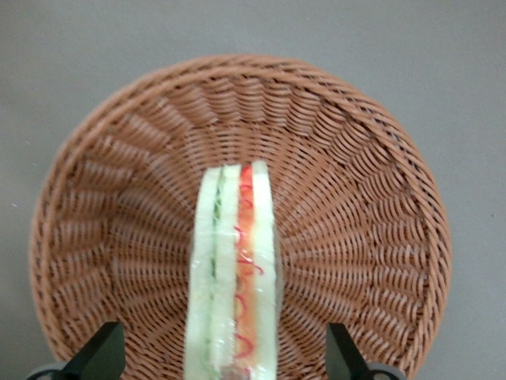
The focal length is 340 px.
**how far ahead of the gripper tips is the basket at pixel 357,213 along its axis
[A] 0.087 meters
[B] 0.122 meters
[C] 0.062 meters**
B

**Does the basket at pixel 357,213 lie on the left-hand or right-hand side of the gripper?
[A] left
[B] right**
B

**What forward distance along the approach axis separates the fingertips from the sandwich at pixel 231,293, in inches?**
0.8 inches

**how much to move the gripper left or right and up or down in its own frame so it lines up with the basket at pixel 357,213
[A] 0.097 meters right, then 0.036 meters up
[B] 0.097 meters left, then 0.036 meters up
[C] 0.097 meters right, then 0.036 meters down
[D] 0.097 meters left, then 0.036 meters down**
A

